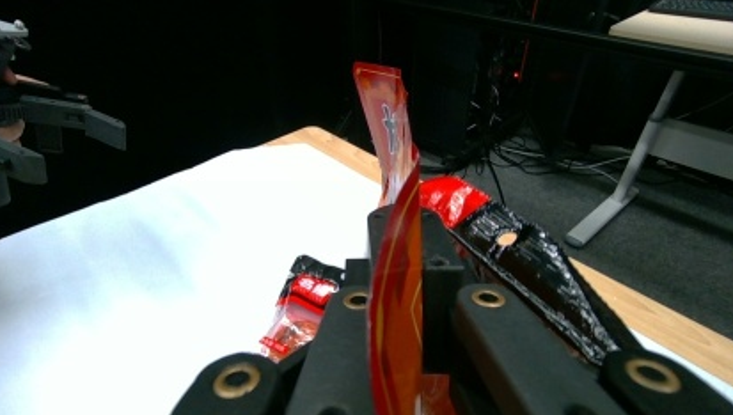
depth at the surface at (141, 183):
133 centimeters.
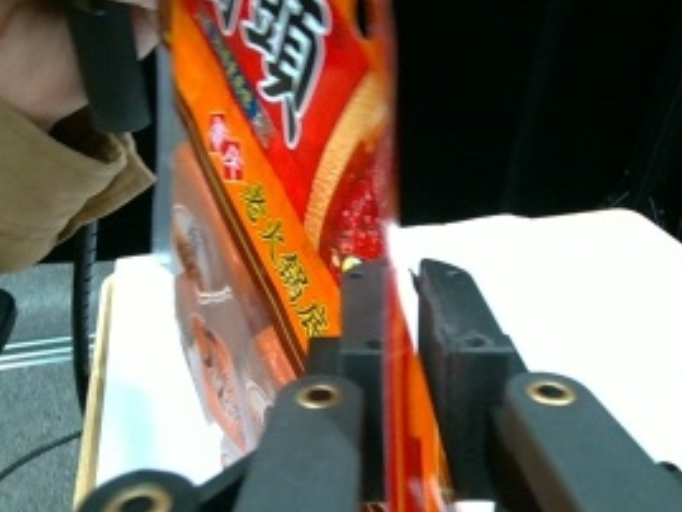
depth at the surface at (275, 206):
14 centimeters.
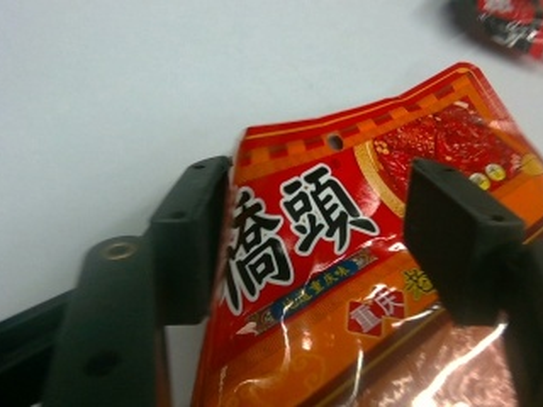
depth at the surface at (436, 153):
15 centimeters.
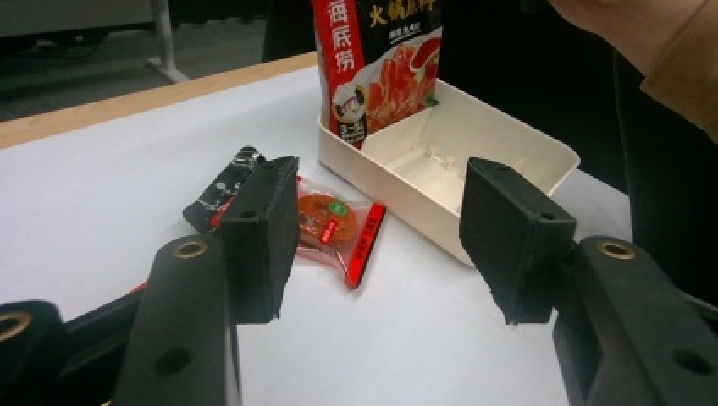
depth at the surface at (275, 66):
60 centimeters.
